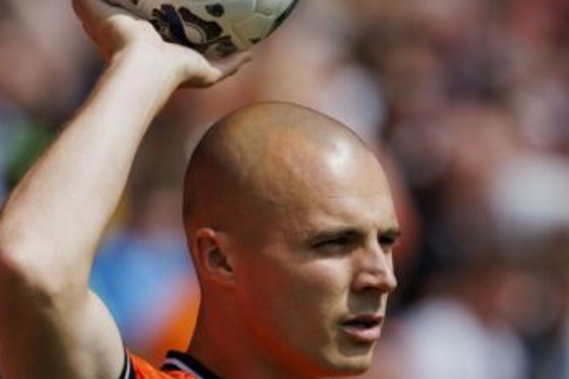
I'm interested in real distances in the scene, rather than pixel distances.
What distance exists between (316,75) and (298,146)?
1537 centimetres

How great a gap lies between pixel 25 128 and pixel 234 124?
13.2 meters

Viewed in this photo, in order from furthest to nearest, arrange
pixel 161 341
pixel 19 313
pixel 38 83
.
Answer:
pixel 38 83, pixel 161 341, pixel 19 313

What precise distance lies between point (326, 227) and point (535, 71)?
20303mm

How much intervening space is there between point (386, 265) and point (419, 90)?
17.1 meters

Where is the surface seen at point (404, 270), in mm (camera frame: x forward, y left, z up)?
(23774, -560, -378)

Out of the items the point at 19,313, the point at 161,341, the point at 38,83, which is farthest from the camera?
the point at 38,83

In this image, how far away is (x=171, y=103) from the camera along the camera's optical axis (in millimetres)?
21328

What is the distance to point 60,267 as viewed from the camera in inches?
315

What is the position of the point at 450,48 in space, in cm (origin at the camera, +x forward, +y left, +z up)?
(2841, -93, 78)

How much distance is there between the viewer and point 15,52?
22934 millimetres

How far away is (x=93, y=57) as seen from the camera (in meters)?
24.3

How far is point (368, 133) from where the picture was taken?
25208 mm

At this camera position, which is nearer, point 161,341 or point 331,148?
point 331,148

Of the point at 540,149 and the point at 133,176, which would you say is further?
the point at 540,149

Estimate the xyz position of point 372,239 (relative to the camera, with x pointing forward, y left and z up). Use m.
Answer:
(9.03, -0.16, -0.09)

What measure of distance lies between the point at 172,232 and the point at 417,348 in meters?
1.99

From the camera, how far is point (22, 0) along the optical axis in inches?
946

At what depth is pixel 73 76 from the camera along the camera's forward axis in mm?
24180

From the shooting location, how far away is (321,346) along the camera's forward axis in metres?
8.89

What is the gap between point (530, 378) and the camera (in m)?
22.4

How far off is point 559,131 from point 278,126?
1911cm
